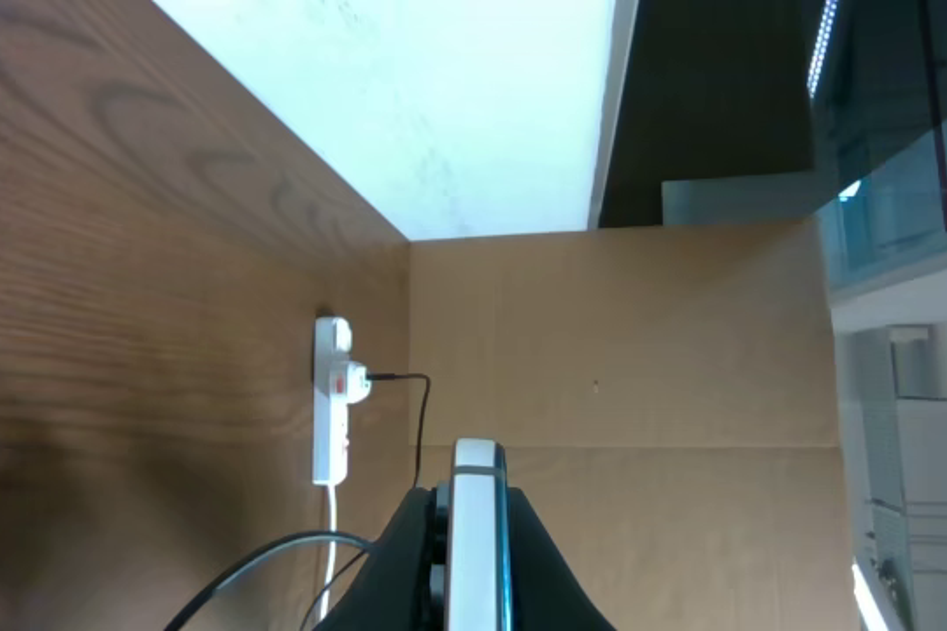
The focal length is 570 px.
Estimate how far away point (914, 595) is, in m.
2.65
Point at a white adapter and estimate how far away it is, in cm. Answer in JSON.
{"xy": [342, 384], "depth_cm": 68.3}
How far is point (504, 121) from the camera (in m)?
0.65
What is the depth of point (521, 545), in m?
0.07
